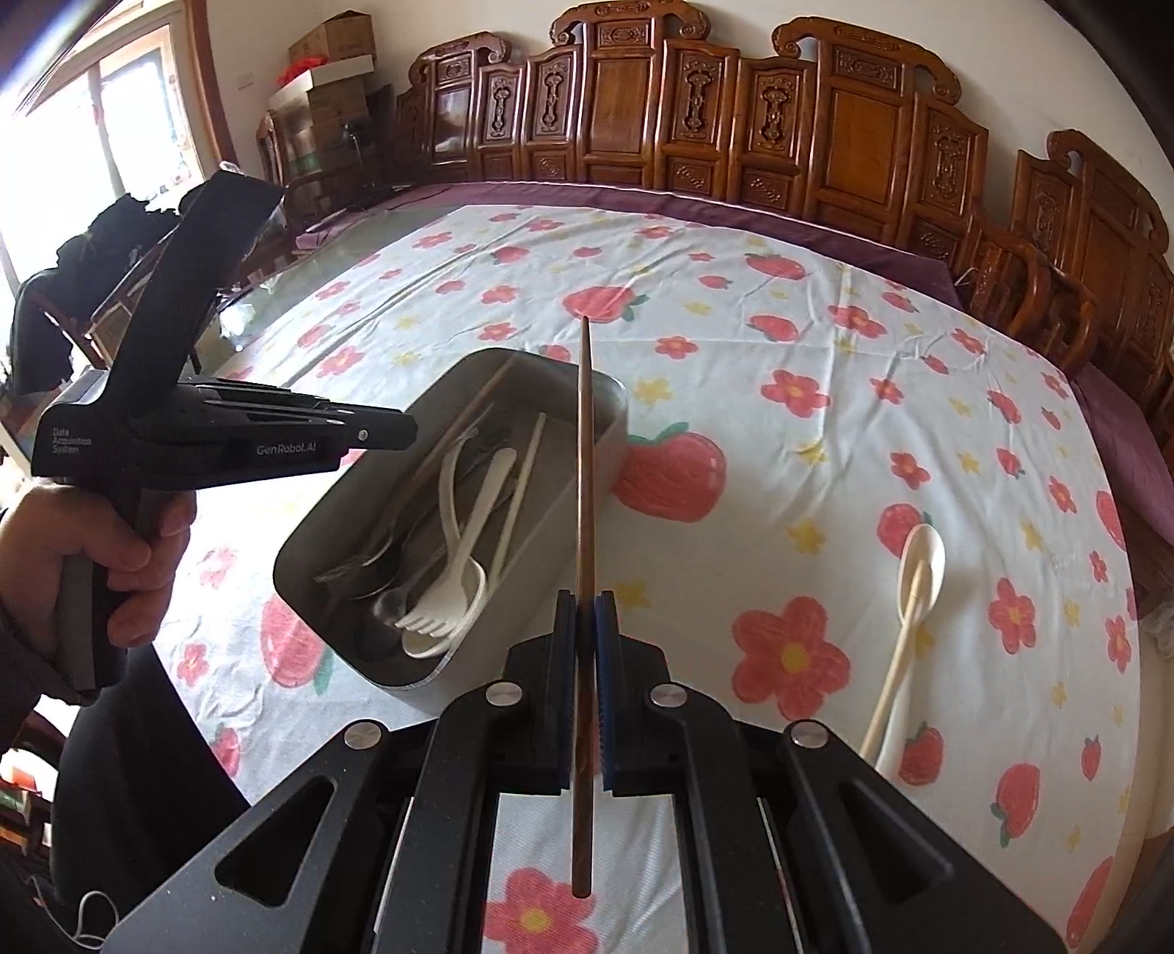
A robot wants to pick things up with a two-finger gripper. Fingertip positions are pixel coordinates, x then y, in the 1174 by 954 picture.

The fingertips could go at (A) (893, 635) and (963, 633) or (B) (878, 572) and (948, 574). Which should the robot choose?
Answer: B

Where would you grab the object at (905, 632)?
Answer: [[881, 575], [945, 598]]

